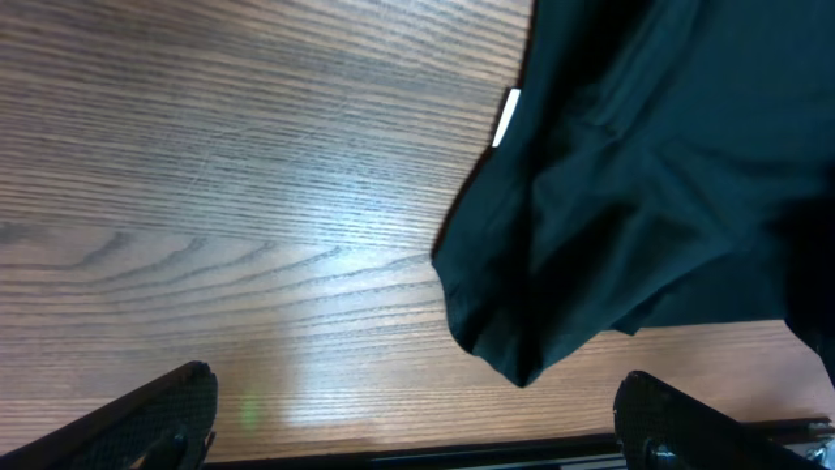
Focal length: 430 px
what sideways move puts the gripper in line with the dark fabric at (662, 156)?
0.12 m to the right
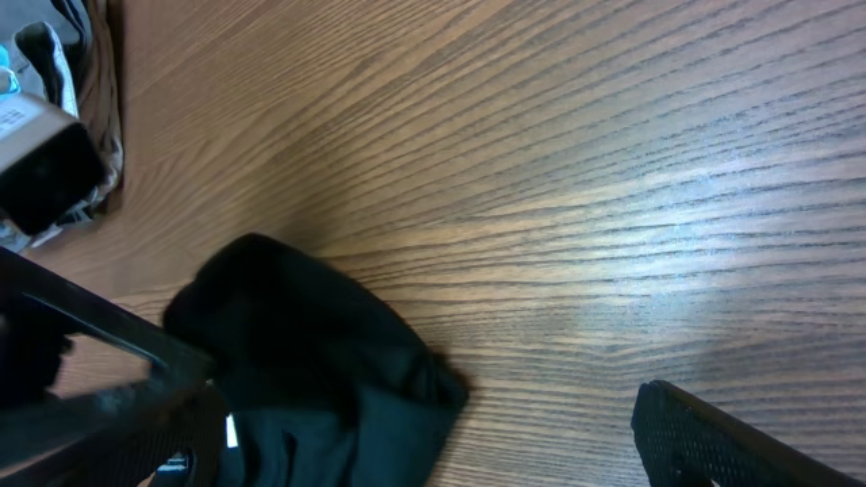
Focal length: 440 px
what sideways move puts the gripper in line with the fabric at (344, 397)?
0.05 m to the left
